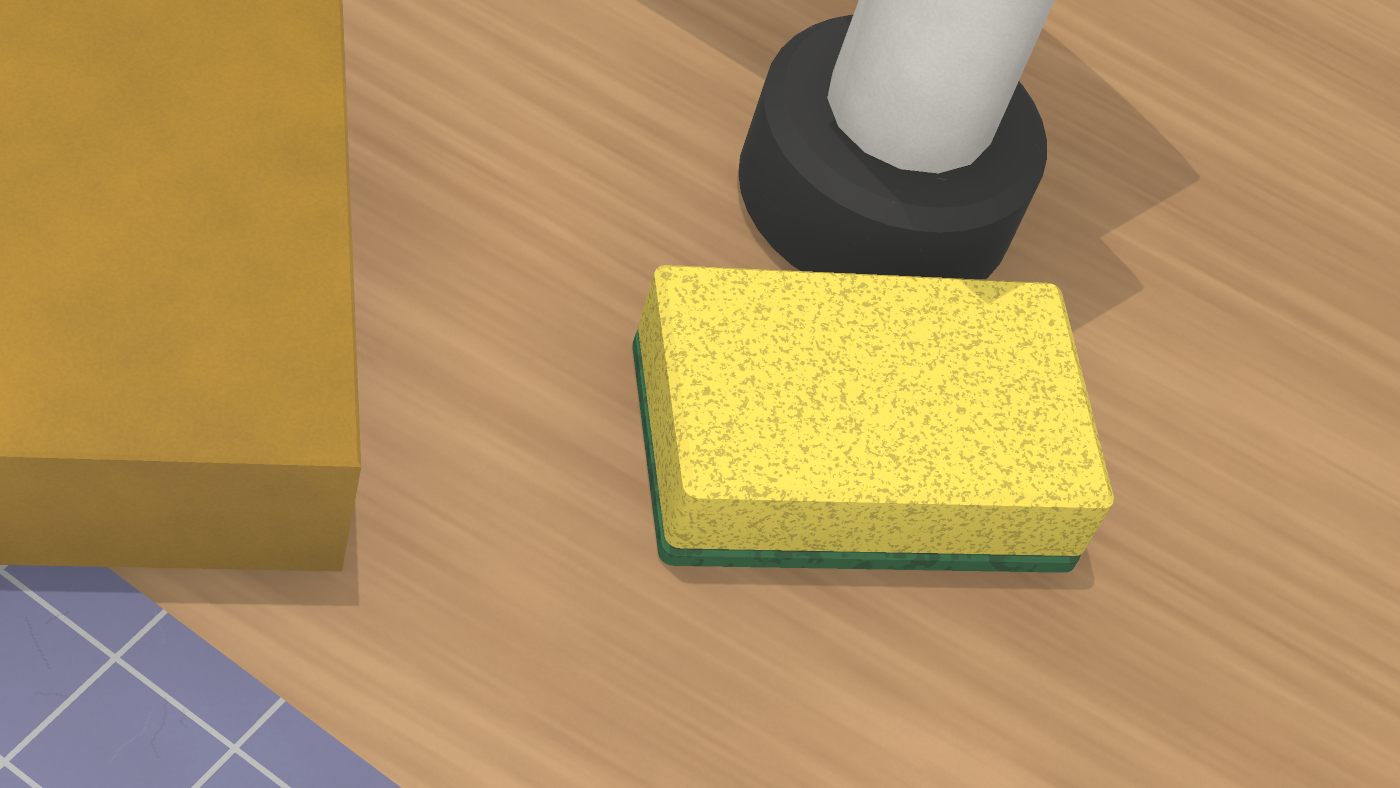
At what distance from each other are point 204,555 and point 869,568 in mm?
145

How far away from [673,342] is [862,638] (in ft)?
0.250

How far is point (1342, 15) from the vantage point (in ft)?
2.326

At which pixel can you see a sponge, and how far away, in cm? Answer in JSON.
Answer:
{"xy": [865, 422], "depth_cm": 54.7}

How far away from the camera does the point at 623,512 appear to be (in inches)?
21.84

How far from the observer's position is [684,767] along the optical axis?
52.0 centimetres

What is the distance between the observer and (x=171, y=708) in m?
0.500

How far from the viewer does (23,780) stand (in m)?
0.484

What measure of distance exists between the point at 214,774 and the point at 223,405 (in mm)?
72

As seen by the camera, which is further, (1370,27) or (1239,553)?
(1370,27)

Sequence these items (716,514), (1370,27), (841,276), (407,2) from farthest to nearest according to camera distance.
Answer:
(1370,27) → (407,2) → (841,276) → (716,514)

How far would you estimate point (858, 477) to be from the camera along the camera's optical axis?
0.537 m

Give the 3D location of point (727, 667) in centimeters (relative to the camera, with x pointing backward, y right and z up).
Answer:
(-53.7, 0.6, -5.8)

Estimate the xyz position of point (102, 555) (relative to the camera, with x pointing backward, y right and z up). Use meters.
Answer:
(-0.511, -0.121, -0.033)

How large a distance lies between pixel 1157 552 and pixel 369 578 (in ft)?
0.595

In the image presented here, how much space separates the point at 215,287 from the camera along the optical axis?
0.514 metres

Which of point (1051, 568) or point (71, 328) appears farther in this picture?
point (1051, 568)

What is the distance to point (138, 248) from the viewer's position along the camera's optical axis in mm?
516
